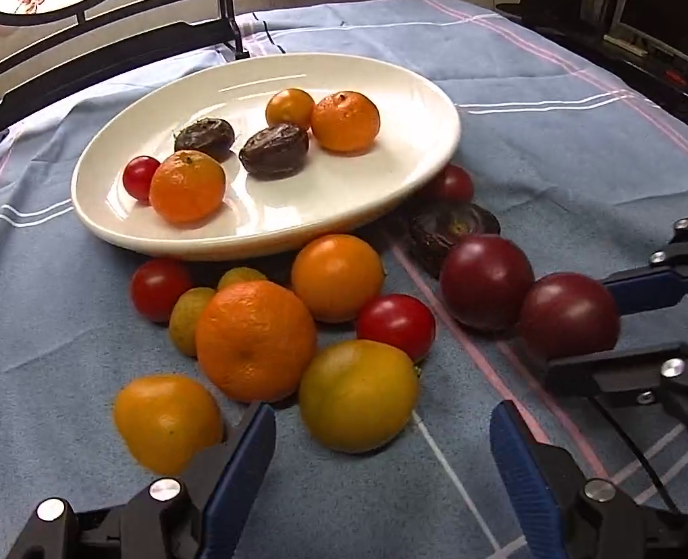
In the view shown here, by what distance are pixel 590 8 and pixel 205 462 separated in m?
1.658

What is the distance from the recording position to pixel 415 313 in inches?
5.98

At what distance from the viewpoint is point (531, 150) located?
28.3 cm

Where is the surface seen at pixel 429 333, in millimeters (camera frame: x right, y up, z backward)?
(32, -20, -151)

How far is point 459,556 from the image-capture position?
10.9cm

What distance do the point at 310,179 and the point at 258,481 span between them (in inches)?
7.23

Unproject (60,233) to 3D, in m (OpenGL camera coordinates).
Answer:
(-0.195, 0.034, -0.235)

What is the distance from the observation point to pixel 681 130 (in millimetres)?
318

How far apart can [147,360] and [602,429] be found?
19.6cm

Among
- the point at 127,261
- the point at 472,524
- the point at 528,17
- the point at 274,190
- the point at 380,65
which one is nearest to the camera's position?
the point at 472,524

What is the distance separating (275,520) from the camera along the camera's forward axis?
122 mm

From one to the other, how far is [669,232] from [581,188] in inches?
2.79

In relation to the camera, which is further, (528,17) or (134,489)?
(528,17)

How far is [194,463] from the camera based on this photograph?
0.277 ft

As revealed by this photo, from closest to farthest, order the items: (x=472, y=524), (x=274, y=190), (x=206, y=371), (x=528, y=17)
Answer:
(x=472, y=524) → (x=206, y=371) → (x=274, y=190) → (x=528, y=17)

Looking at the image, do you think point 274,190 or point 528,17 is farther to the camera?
point 528,17

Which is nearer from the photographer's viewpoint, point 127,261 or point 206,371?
point 206,371

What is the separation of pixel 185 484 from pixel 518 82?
17.99 inches

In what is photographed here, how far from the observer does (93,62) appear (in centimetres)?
36.9

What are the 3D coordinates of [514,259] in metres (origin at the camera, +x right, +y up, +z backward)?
(0.066, 0.008, -0.151)

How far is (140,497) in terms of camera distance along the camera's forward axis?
0.226 feet

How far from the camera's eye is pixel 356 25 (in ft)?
1.742

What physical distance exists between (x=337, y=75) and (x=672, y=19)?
1418 mm
